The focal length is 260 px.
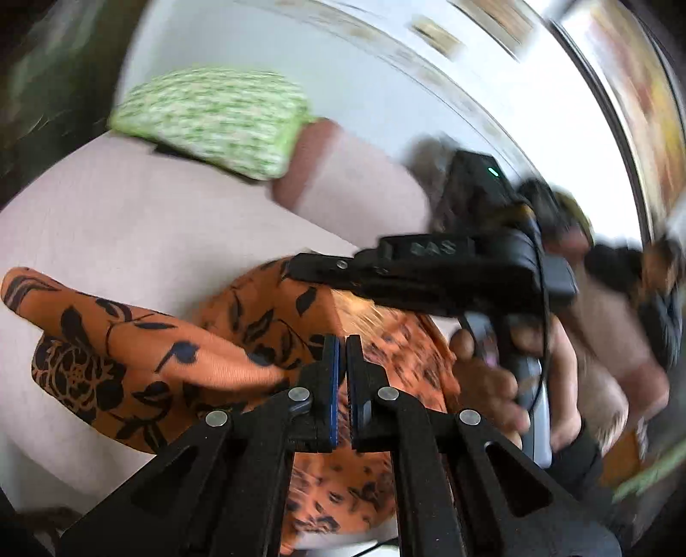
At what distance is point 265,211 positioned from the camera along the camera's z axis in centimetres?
64.4

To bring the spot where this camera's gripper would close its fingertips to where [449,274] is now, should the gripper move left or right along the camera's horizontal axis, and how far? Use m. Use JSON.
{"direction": "right", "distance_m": 0.052}

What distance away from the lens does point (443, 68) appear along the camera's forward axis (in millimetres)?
618

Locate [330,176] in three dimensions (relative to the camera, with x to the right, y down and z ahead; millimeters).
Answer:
(-21, -273, 655)

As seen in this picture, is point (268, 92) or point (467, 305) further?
point (268, 92)

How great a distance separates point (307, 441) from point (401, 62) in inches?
37.33

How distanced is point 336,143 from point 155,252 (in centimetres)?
54.4

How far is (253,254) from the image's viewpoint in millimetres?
529

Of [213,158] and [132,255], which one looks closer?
[132,255]

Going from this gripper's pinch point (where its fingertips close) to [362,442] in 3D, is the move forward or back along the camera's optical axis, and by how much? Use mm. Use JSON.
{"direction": "back", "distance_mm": 63}

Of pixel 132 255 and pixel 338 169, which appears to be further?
pixel 338 169

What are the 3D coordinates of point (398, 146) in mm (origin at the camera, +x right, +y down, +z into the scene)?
(212, -477, 838)

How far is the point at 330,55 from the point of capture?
606 millimetres

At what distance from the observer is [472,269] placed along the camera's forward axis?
11.2cm

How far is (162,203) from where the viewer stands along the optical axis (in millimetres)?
461

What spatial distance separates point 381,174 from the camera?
0.728 metres

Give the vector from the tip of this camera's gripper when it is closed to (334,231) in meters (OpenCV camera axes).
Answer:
(-0.011, -0.173, 0.596)

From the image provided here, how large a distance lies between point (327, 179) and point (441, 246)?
1.943ft

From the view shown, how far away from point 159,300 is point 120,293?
0.232 ft

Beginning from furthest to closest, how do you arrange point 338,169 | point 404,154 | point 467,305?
1. point 404,154
2. point 338,169
3. point 467,305

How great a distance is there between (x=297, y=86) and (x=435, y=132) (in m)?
0.497

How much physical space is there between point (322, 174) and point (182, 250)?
1.292 feet

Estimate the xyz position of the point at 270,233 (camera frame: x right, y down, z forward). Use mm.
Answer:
(-159, -112, 601)

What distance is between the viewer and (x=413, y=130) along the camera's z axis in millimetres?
789

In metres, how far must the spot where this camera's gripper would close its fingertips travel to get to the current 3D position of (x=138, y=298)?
0.368

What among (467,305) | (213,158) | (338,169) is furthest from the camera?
(338,169)

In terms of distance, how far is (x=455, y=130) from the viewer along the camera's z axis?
2.536 feet
